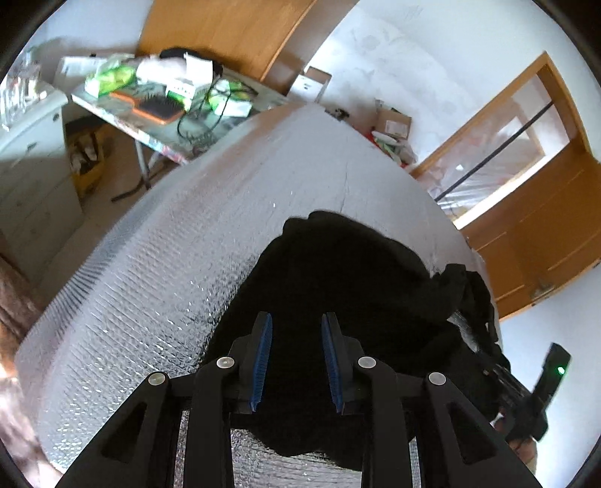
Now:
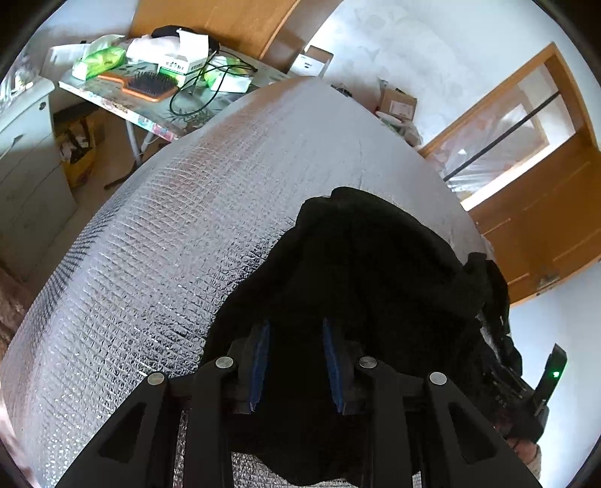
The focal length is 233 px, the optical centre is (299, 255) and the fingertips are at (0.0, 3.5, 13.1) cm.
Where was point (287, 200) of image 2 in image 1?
[277, 220]
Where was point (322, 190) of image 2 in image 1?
[305, 212]
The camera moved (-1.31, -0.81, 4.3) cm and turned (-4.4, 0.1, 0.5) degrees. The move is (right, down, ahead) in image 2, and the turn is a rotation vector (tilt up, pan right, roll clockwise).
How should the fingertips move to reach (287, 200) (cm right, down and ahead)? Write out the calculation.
In image 1: (277, 220)
Lens distortion: small
With the camera's turn undone = (277, 220) rotated by (4.4, -0.1, -0.5) degrees = (276, 202)
Disparity in x = 276 - 287 = -11 px
Pixels from centre = 276 - 299 = -23 px
Depth = (focal length · move right - pixels from centre · move ahead) / disparity = (233 · (-1.31) - (-23) · 4.3) / (-11) = (-305.23 - (-98.9)) / (-11) = -206.33 / (-11) = 18.8 cm
Right of the camera = (x - centre x) · depth / focal length = (287 - 299) · 18.8 / 233 = -1.0 cm
Down from the camera = (y - centre y) · depth / focal length = (200 - 255) · 18.8 / 233 = -4.4 cm
Offset = (right, down, depth) - fingertips = (-1.0, -4.4, 18.8) - (0.0, 3.5, 13.1) = (-1.0, -7.9, 5.7) cm
Between the fingers? no
